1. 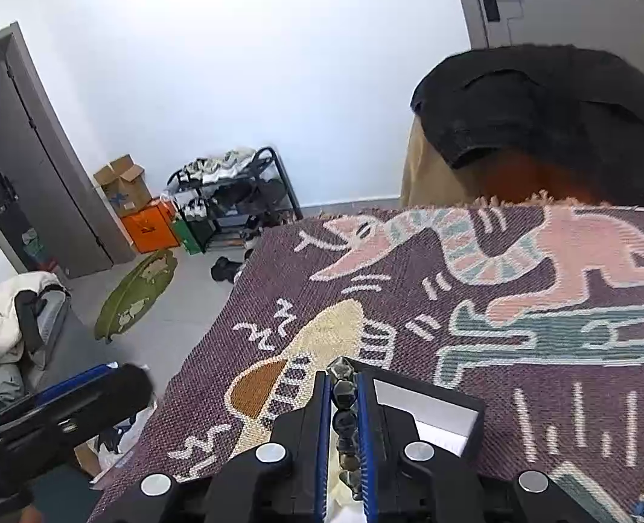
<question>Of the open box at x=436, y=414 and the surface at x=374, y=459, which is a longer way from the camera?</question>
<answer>The open box at x=436, y=414.</answer>
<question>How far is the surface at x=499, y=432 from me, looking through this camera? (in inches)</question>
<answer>8.9 inches.</answer>
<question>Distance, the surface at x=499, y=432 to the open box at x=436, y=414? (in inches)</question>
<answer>2.7 inches.</answer>
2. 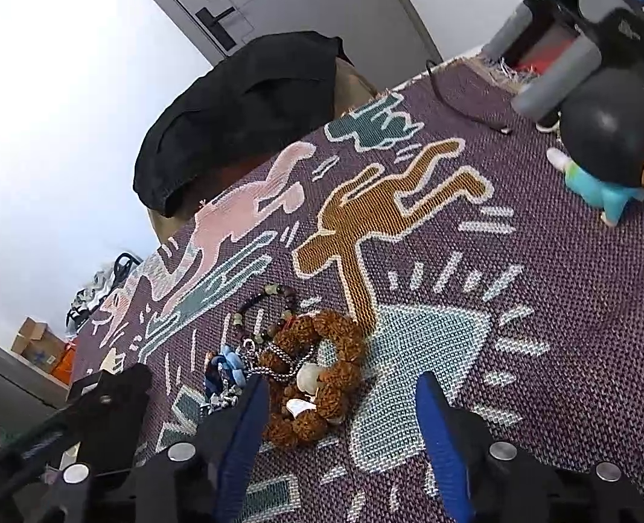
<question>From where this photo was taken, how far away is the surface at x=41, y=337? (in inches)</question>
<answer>81.1 inches.</answer>
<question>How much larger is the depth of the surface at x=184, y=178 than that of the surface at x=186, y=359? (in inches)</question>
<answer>12.1 inches.</answer>
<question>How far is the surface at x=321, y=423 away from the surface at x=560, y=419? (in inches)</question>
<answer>5.1 inches.</answer>
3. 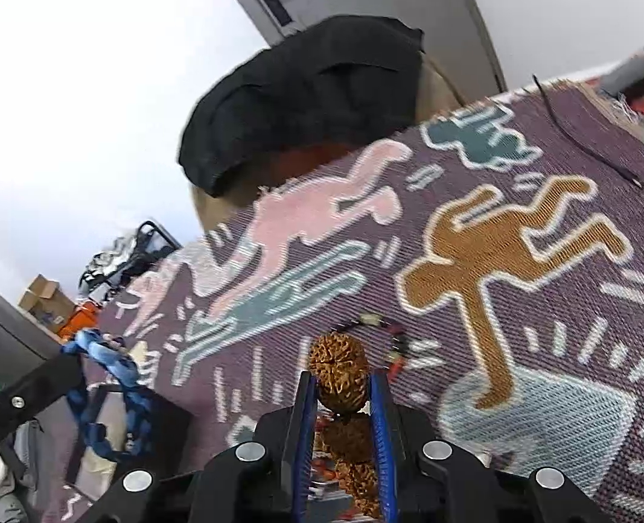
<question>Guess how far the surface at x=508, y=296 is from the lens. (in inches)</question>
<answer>9.0 inches.</answer>
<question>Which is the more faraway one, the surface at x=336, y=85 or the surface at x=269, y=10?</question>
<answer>The surface at x=269, y=10.</answer>
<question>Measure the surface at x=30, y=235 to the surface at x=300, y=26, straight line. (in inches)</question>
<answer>81.2 inches.</answer>
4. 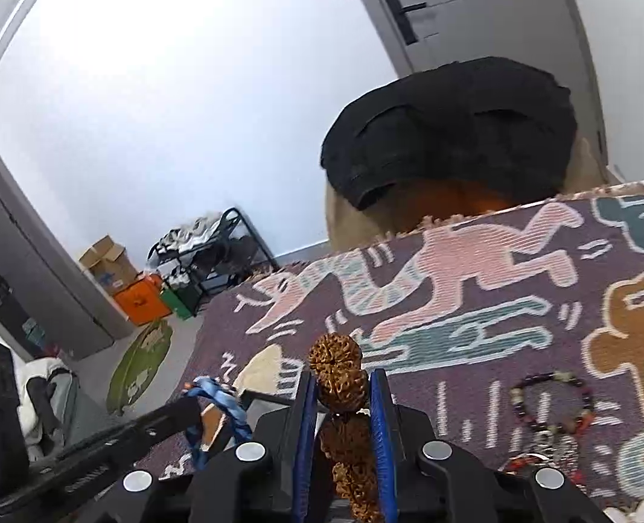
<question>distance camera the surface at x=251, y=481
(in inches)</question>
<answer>2.9 inches.</answer>
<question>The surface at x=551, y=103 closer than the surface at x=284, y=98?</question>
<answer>Yes.</answer>
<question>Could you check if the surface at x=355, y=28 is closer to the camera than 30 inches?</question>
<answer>No.</answer>
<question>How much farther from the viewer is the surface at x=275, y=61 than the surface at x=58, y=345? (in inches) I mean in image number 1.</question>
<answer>16.3 inches.</answer>
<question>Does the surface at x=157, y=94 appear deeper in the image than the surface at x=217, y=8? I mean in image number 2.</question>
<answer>Yes.</answer>
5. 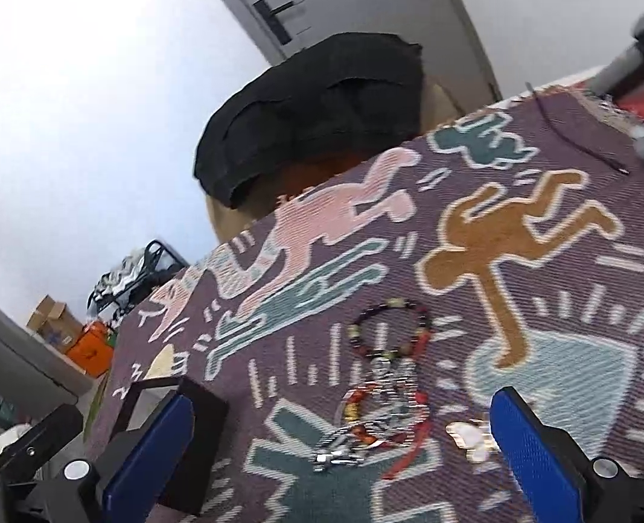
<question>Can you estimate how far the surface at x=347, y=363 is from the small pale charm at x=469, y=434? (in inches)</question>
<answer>4.9 inches.</answer>
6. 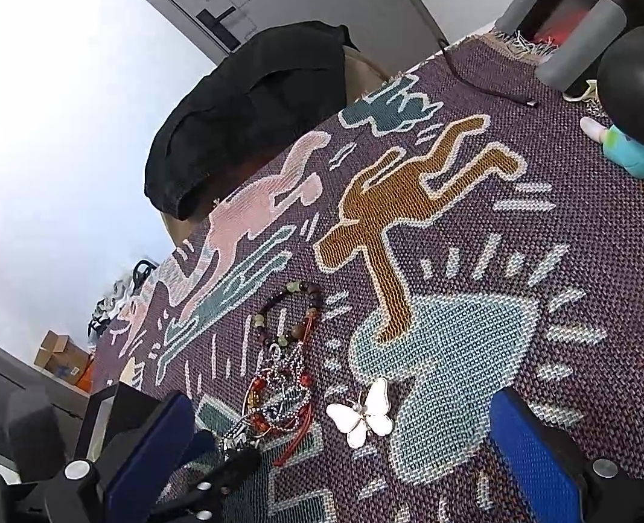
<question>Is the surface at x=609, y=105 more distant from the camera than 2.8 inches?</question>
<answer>Yes.</answer>
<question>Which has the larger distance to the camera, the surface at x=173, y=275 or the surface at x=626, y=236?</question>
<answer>The surface at x=173, y=275.</answer>
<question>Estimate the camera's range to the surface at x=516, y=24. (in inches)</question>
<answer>12.0 inches.</answer>
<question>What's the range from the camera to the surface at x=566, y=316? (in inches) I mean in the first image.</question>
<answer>10.9 inches.</answer>
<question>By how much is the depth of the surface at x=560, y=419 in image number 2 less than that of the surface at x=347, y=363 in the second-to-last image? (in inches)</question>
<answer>6.3 inches.</answer>
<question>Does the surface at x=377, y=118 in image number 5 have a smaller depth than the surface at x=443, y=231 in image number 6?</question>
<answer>No.</answer>
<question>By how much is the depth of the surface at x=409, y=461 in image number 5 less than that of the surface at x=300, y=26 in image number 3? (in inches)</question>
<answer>45.3 inches.</answer>
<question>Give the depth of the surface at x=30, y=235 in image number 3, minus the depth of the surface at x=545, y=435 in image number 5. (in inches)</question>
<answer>71.6 inches.</answer>
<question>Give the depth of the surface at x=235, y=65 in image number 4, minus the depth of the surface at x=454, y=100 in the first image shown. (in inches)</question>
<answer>40.3 inches.</answer>
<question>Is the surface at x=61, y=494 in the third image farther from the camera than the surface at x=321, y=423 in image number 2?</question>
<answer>Yes.</answer>
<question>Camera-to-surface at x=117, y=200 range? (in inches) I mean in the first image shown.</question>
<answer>91.9 inches.</answer>
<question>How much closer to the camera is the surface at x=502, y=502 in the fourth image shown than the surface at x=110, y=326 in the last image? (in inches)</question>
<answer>21.5 inches.</answer>
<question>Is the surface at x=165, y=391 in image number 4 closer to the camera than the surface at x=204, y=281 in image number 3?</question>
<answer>No.</answer>
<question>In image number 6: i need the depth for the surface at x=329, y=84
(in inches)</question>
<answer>22.9 inches.</answer>
